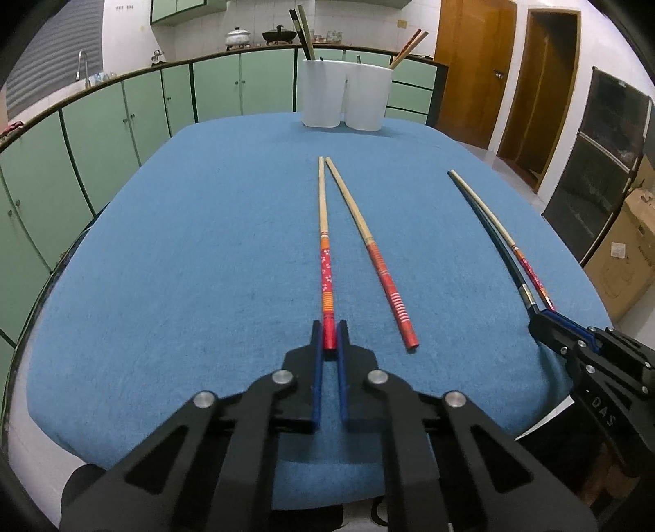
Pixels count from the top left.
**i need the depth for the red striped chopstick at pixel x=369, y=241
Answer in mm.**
178 millimetres

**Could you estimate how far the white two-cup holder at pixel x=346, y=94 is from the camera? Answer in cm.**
34.9 centimetres

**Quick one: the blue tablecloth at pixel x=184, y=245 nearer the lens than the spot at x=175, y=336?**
No

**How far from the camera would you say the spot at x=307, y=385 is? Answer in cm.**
7.9 centimetres

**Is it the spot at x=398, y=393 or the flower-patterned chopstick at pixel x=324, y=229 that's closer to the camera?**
The spot at x=398, y=393

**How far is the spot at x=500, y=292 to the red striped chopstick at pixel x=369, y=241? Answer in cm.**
11.0 centimetres

